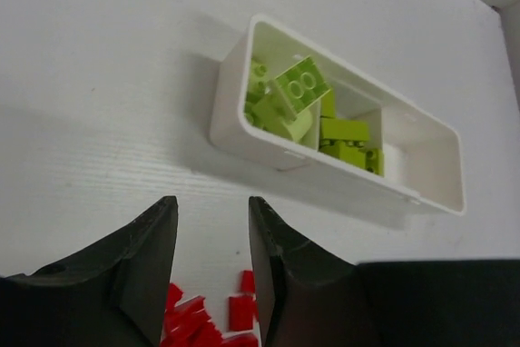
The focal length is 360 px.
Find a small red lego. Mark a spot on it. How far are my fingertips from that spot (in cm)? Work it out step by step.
Where the fingertips would meet: at (217, 203), depth ≈ 14.9 cm
Small red lego: at (240, 304), depth ≈ 26.2 cm
Ahead = object depth − fingertip depth = 26.2 − 14.9 = 11.3 cm
Right of the fingertips ≈ 1.3 cm
Down from the fingertips ≈ 8.7 cm
Total distance = √(ahead² + right² + down²) = √(11.3² + 1.3² + 8.7²) = 14.3 cm
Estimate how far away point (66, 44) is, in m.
0.243
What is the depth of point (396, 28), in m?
0.487
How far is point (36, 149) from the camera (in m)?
0.220
